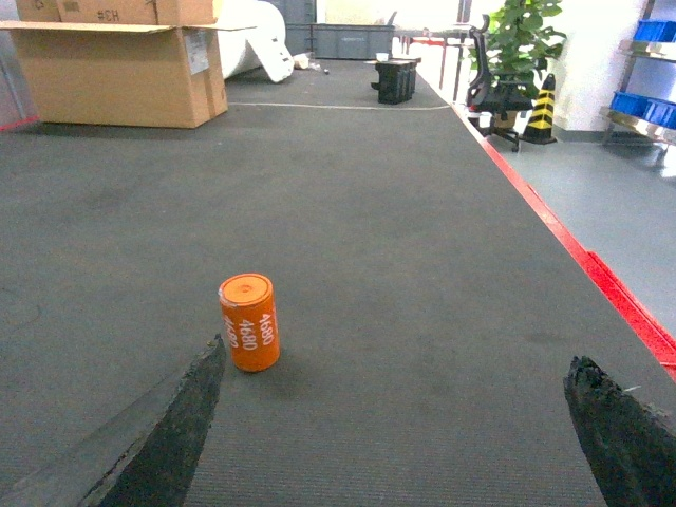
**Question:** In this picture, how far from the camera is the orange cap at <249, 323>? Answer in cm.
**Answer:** 35.7

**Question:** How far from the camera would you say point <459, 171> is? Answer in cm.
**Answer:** 90.2

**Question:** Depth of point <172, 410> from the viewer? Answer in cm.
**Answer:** 7.7

